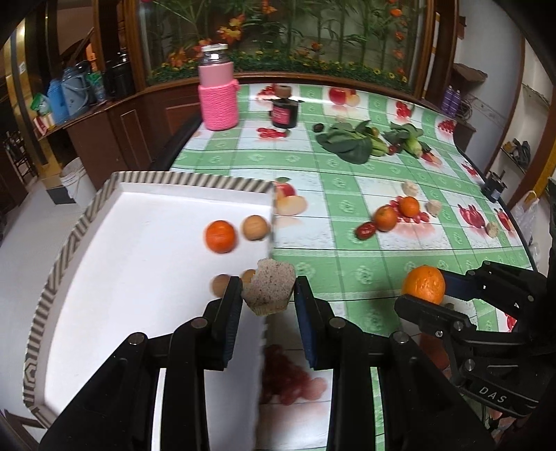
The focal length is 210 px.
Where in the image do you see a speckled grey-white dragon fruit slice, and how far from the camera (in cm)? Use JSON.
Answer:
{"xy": [269, 288], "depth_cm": 11.2}

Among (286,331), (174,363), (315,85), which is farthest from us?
(315,85)

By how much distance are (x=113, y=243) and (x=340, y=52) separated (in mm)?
1446

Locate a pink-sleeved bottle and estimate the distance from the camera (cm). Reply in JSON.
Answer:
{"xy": [218, 94], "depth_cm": 34.8}

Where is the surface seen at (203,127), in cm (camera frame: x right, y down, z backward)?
(-14.5, -22.7, -43.1)

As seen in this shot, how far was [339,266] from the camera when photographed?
0.703ft

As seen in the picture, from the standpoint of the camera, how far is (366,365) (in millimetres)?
53

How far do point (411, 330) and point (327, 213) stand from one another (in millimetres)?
173

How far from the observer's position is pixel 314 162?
33.6 cm

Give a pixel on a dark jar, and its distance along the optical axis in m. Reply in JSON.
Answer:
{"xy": [285, 113], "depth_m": 0.396}

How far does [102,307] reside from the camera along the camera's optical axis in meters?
0.16

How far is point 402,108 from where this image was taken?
467 millimetres

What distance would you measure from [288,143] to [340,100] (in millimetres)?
269

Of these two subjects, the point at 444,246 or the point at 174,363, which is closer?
the point at 174,363

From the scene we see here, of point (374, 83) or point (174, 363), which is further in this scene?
point (374, 83)

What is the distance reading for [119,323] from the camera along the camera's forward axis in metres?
0.15

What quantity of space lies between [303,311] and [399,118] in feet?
2.14

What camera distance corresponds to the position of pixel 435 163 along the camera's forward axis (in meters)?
0.38

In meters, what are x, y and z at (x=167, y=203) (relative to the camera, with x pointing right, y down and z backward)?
(-0.129, -0.032, -0.255)

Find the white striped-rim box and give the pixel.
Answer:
(76,229)

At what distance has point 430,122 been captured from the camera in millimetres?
472
